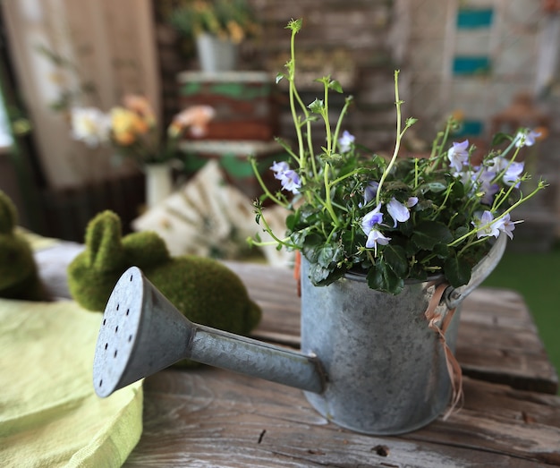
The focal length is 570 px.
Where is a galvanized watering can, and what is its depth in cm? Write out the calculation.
Location: (333, 360)
Edge pixels: (100, 342), (451, 349)
Size in the image = √((451 − 100)² + (349 − 342)²) = 351 px
True size ≈ 26.5 cm
Depth = focal length × true size ÷ size in the image = 570 × 26.5 ÷ 351 = 43.0 cm
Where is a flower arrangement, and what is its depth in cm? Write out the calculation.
Location: (392, 197)
Edge pixels: (255, 175), (518, 221)
Size in the image = √((518 − 255)² + (221 − 175)²) = 267 px
True size ≈ 19.7 cm
Depth = focal length × true size ÷ size in the image = 570 × 19.7 ÷ 267 = 42.1 cm
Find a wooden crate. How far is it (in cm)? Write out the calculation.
Location: (233, 103)
Edge pixels: (177, 80), (277, 121)
Size in the image = √((277 − 177)² + (121 − 80)²) = 108 px
True size ≈ 29.9 cm
Depth = focal length × true size ÷ size in the image = 570 × 29.9 ÷ 108 = 157.8 cm
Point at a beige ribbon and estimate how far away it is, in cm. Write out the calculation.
Location: (447, 351)
Edge pixels: (436, 288), (454, 410)
Size in the image = √((454 − 436)² + (410 − 288)²) = 123 px
True size ≈ 9.9 cm
Depth = focal length × true size ÷ size in the image = 570 × 9.9 ÷ 123 = 45.9 cm
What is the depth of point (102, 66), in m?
1.520
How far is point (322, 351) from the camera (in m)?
0.451
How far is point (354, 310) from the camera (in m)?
0.421
